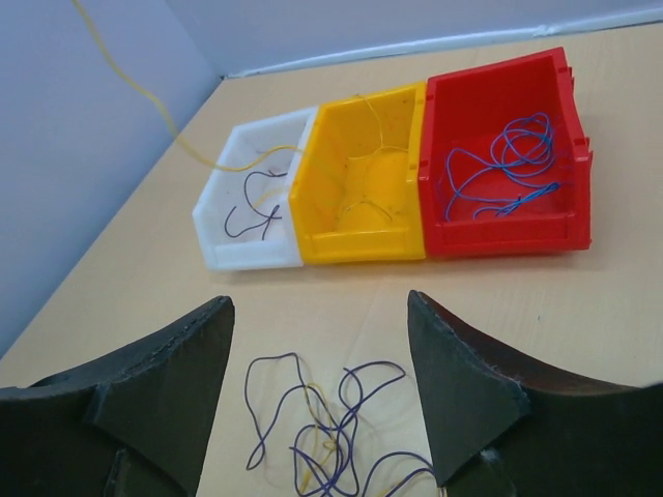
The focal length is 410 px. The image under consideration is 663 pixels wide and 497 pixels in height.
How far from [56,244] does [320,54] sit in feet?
1.76

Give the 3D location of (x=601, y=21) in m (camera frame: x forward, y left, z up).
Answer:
(0.472, -0.312, 0.268)

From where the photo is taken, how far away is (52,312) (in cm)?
57.5

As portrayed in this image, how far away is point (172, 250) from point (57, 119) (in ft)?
0.99

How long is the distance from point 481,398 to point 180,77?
0.85 meters

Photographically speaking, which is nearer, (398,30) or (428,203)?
(428,203)

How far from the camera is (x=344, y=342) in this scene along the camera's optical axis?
360 mm

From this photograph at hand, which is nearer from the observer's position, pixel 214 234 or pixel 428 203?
pixel 428 203

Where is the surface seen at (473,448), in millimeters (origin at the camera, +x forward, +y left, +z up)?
(81, -28, -39)

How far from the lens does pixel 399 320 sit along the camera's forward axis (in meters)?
0.35

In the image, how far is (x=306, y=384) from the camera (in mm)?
351

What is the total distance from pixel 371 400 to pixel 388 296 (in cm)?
9.2

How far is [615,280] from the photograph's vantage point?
0.30 meters

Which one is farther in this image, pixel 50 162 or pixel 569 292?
pixel 50 162

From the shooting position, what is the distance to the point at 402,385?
12.49 inches

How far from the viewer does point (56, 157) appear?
63.0 cm

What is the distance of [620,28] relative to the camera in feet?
1.49

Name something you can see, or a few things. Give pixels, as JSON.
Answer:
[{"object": "yellow cable", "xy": [156, 104]}]
